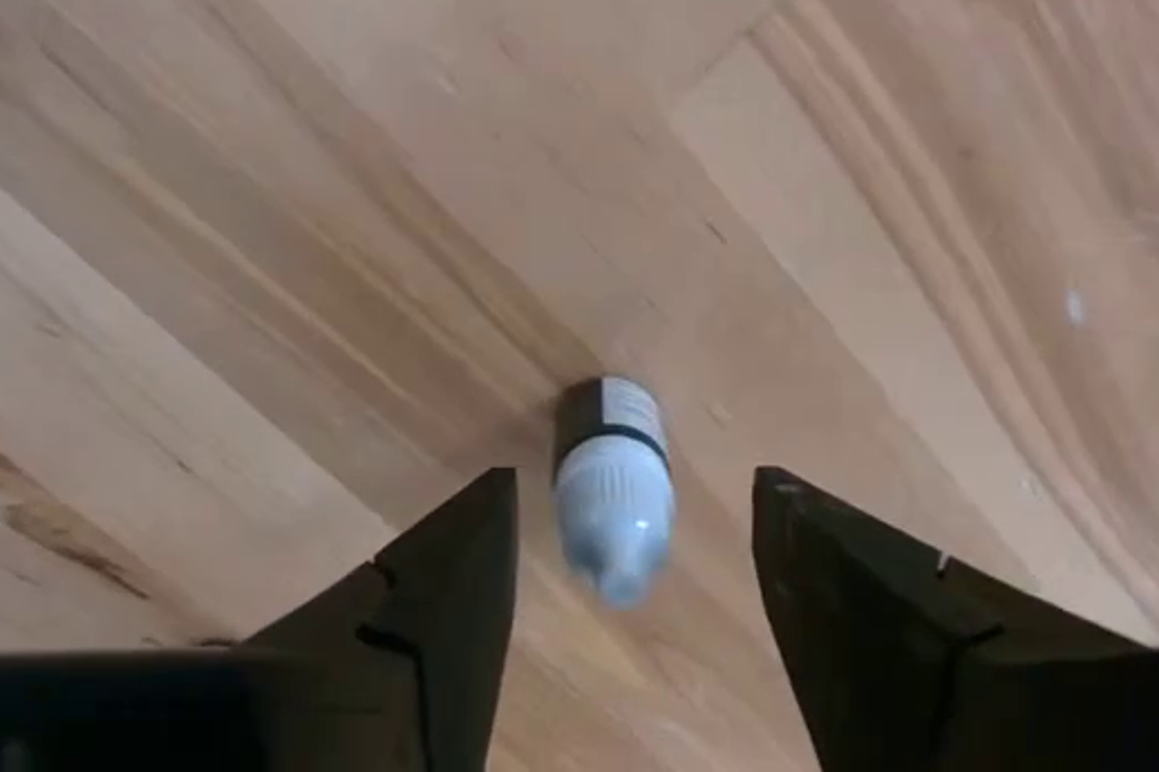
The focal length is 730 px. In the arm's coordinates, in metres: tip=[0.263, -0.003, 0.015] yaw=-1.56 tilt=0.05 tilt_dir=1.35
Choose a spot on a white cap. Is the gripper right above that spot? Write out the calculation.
White cap: pixel (614, 479)
Spot straight below the gripper: (641, 496)
Offset right in the image ≈ -0.004 m
Offset up in the image ≈ 0.006 m
Image right, in the arm's axes = (cos(yaw), sin(yaw)) = (cos(-1.56), sin(-1.56)) = (0.011, -1.000)
Image up, in the arm's axes = (-sin(yaw), cos(yaw)) = (1.000, 0.011)
Move = offset right × image right + offset up × image up = -0.004 × (0.011, -1.000) + 0.006 × (1.000, 0.011) = (0.006, 0.004) m
Goal = tip + move = (0.263, -0.003) + (0.006, 0.004) = (0.269, 0.001) m
Distance to move = √(0.006² + 0.004²) = 0.007 m
Lined up (within 0.02 m)? 0.007 < 0.02, so yes
